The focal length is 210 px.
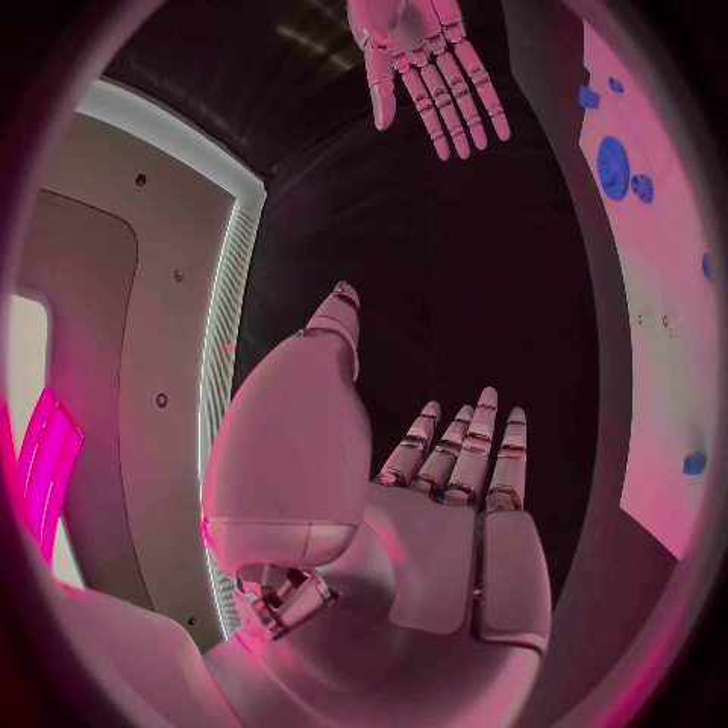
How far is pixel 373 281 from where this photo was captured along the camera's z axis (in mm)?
703

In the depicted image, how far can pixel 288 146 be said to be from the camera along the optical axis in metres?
1.200

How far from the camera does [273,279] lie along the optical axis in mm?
1179

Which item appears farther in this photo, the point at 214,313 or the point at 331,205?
the point at 214,313

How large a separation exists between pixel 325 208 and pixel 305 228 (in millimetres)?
157

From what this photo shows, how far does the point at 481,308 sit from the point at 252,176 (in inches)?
83.65

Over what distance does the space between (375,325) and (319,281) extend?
1.236ft

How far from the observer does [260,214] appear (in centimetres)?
158.4

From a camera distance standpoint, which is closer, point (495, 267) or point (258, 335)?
point (495, 267)

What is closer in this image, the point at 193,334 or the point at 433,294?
the point at 433,294

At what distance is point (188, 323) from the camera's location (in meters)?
1.190

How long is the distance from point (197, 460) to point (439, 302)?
1.768 m

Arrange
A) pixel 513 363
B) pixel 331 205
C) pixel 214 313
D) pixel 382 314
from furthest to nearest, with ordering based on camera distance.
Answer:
pixel 214 313
pixel 331 205
pixel 382 314
pixel 513 363

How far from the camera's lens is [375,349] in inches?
26.22

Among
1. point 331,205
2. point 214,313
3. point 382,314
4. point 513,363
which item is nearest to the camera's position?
point 513,363

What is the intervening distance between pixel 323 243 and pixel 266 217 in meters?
1.026

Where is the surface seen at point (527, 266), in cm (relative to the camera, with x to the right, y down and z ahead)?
(42.3, -20.9, 42.5)

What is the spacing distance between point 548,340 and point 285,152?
6.327 ft

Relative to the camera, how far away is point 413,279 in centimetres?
61.3

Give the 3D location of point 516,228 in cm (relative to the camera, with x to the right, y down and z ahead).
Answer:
(41.8, -30.6, 44.0)

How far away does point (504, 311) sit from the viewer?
17.90 inches

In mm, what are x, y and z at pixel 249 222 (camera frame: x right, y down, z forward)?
(-1079, -1042, 1536)

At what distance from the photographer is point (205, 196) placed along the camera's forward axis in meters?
1.191
